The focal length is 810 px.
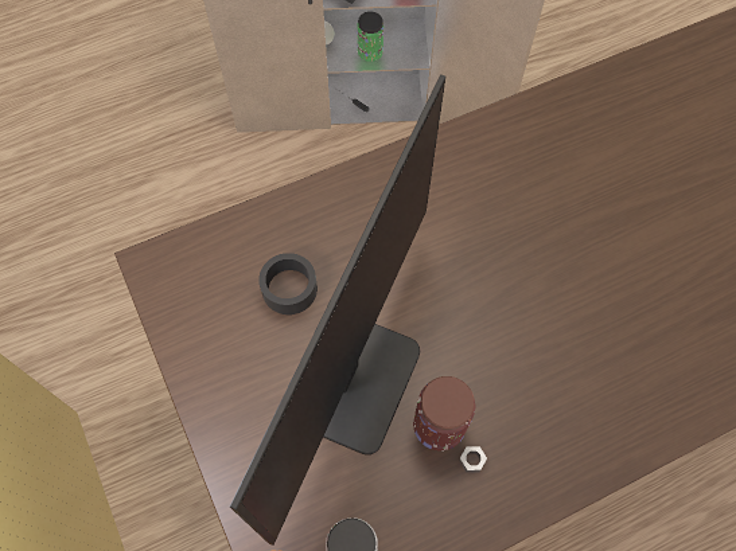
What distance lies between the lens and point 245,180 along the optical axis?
235.9 cm

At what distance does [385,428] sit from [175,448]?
0.879m

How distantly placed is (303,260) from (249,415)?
0.939 ft

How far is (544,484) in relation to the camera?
1.322 meters

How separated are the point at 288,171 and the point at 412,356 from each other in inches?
43.82

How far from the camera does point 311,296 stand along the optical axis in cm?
142.3

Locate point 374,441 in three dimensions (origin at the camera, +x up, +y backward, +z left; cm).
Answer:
(-27.7, -134.1, -1.1)

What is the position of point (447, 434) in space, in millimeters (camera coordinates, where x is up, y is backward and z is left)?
(-245, -1230, -122)

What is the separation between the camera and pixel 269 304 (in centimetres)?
142.8

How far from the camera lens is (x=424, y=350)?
1.417 metres

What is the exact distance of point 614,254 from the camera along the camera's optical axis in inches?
58.83

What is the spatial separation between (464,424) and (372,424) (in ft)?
0.640

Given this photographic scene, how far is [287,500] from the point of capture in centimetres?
113.9

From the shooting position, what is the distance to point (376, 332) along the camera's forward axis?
4.656 feet
